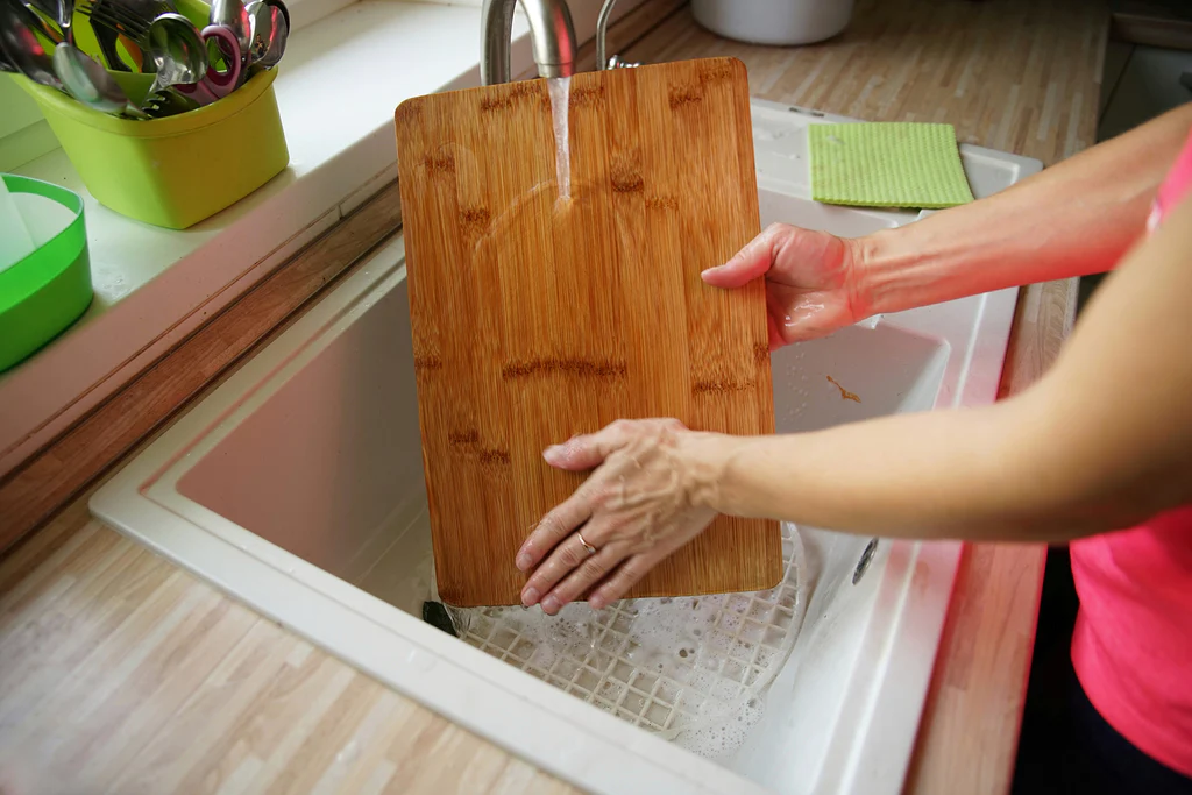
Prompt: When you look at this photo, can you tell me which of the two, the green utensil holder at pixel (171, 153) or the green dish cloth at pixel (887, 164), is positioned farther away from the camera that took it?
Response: Ranking the green utensil holder at pixel (171, 153) and the green dish cloth at pixel (887, 164) by depth, the farther comes out as the green dish cloth.

